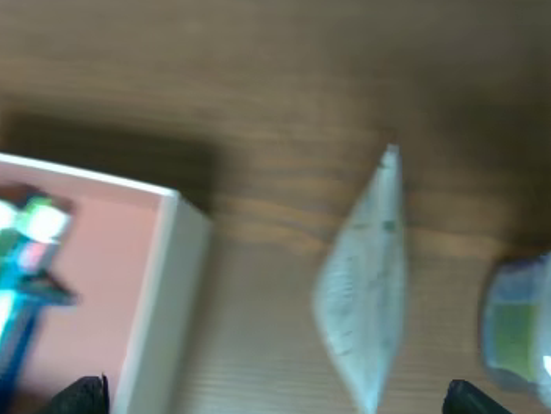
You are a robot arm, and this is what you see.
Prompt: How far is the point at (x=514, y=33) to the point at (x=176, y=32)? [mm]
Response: 249

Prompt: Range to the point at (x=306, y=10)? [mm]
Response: 390

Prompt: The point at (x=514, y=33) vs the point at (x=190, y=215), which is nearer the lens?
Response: point at (x=190, y=215)

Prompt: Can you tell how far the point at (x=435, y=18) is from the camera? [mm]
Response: 378

